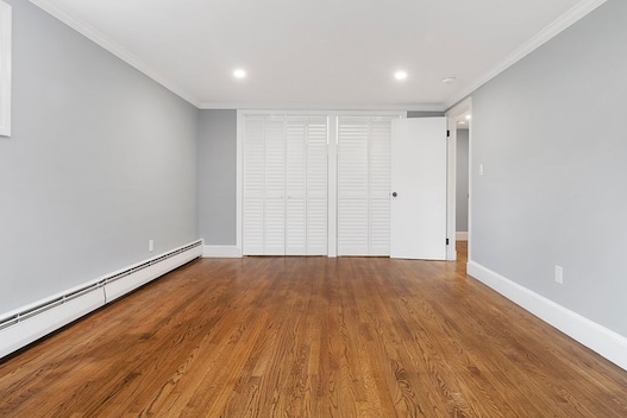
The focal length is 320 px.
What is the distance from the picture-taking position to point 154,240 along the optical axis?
3778 millimetres

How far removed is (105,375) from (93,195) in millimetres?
1594

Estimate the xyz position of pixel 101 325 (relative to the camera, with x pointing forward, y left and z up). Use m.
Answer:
(2.52, 1.58, -0.88)

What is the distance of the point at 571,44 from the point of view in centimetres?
220

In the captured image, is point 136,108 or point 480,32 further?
point 136,108

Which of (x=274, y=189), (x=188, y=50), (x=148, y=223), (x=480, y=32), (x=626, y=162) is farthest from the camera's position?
(x=274, y=189)

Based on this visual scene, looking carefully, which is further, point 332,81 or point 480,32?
point 332,81

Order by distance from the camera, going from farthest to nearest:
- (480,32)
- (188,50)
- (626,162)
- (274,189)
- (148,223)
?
(274,189) > (148,223) > (188,50) > (480,32) > (626,162)

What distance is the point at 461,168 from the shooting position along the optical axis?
696cm

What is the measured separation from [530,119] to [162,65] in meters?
3.68

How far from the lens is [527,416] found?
143 cm

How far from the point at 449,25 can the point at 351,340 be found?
2.48 meters

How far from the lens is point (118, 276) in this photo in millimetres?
3111

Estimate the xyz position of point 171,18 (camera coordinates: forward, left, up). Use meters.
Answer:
(2.46, 1.07, 1.46)

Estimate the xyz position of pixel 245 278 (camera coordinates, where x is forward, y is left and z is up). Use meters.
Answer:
(3.83, 0.78, -0.81)

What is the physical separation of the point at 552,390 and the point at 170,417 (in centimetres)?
186

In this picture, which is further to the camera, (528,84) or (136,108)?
(136,108)

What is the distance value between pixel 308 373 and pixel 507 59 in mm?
3260

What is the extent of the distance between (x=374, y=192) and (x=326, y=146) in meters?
1.04

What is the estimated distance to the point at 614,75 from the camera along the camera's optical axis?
1.85 m

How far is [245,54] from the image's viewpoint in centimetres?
306

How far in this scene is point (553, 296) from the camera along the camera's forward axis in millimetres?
2408

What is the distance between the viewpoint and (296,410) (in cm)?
151
